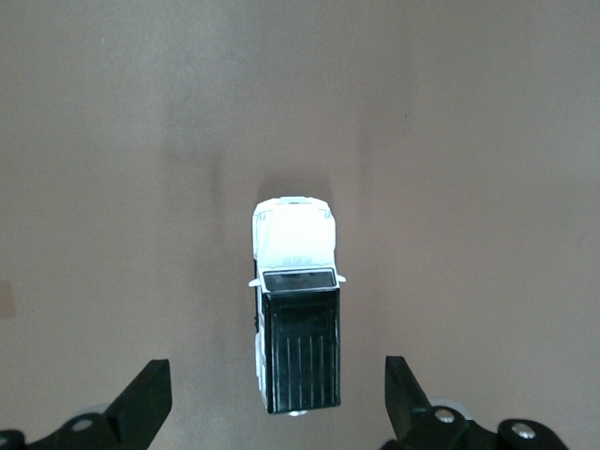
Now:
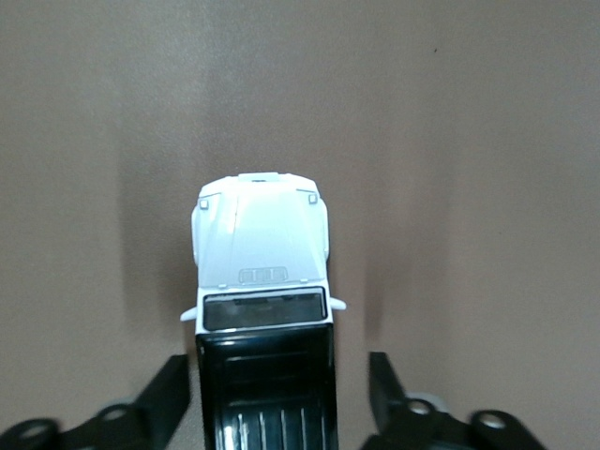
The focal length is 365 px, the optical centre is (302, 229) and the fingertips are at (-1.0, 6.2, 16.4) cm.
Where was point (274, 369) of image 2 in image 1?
[307, 313]
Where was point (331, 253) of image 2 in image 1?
[336, 248]
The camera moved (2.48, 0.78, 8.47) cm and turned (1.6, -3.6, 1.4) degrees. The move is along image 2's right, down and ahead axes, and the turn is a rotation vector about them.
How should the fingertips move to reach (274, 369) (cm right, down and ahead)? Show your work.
Same point in image 1: (307, 313)
Lens distortion: small
With the camera's turn undone = (307, 313) rotated by (-1.6, 3.6, -1.4) degrees = (332, 324)
Parallax in x = 332 - 274 = 58 px
Pixels from centre = 332 - 302 = 30 px
Depth = (focal length * move right - pixels from centre * move ahead) / parallax = (365 * 2.48 - 30 * 8.47) / 58 = (905.2 - 254.1) / 58 = 651.1 / 58 = 11.2 cm
Right of the camera = (x - centre x) * depth / focal length = (274 - 302) * 11.2 / 365 = -0.9 cm
Down from the camera = (y - centre y) * depth / focal length = (369 - 229) * 11.2 / 365 = 4.3 cm
Offset = (right, down, depth) - fingertips = (-0.9, 4.3, 11.2) - (-1.0, 6.2, 16.4) = (0.1, -1.9, -5.2) cm
Would the fingertips close on that exact spot? no
